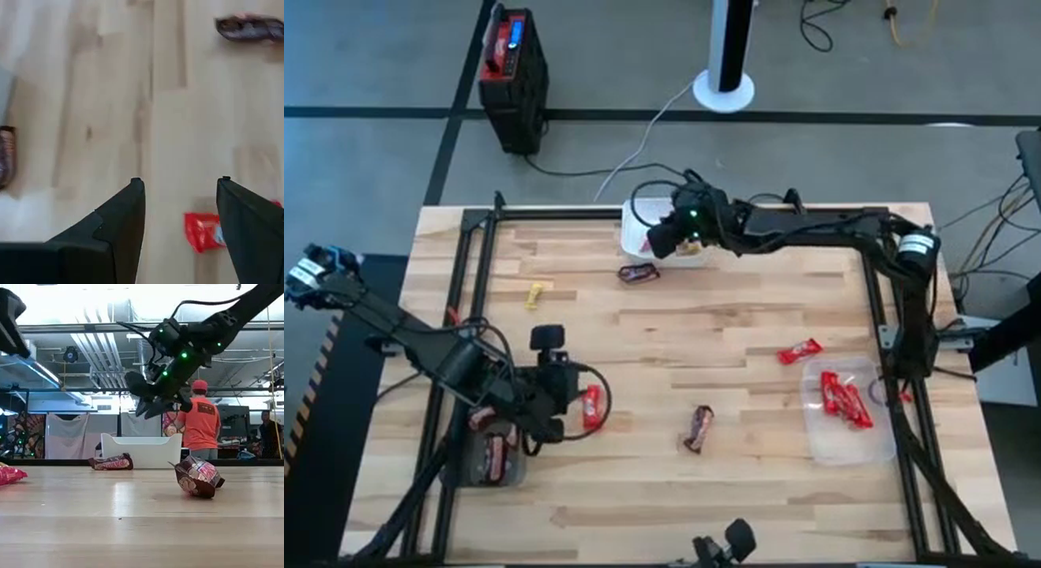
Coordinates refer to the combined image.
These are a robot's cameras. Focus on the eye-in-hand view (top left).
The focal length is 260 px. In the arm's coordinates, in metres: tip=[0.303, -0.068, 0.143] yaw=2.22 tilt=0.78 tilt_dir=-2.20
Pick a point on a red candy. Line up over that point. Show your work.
Red candy: pixel (206, 231)
Spot straight below the gripper: (212, 220)
Gap right in the picture ≈ -0.007 m
Gap up in the picture ≈ -0.009 m
Picture right, in the arm's axes = (cos(yaw), sin(yaw)) = (cos(2.22), sin(2.22)) = (-0.605, 0.797)
Picture up, in the arm's axes = (-sin(yaw), cos(yaw)) = (-0.797, -0.605)
Move = gap right × picture right + gap up × picture up = -0.007 × (-0.605, 0.797) + (-0.009) × (-0.797, -0.605) = (0.011, 0.000) m
Target = tip + move = (0.303, -0.068) + (0.011, 0.000) = (0.314, -0.068) m
Length of the move = √(0.011² + 0.000²) = 0.011 m
Lined up to begin with (within 0.02 m)? 0.011 < 0.02, so yes
